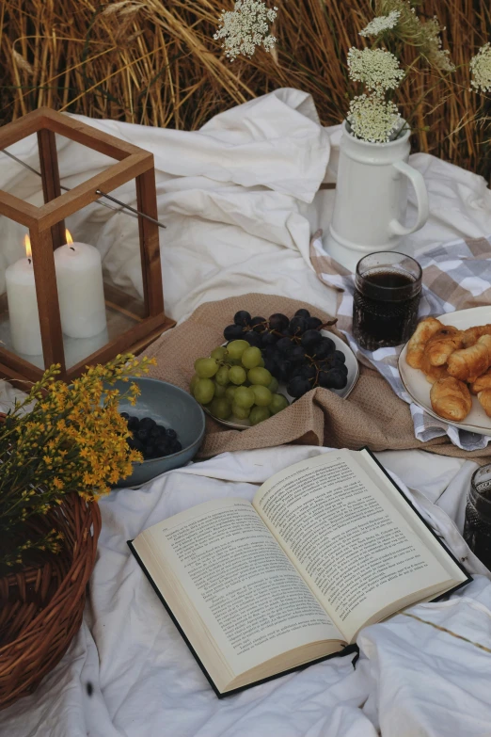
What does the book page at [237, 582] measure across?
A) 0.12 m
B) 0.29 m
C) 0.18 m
A

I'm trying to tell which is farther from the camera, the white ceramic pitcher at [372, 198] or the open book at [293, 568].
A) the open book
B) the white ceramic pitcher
B

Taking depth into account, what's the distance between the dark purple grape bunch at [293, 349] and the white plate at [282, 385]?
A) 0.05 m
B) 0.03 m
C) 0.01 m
A

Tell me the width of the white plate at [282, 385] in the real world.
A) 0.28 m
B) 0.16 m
B

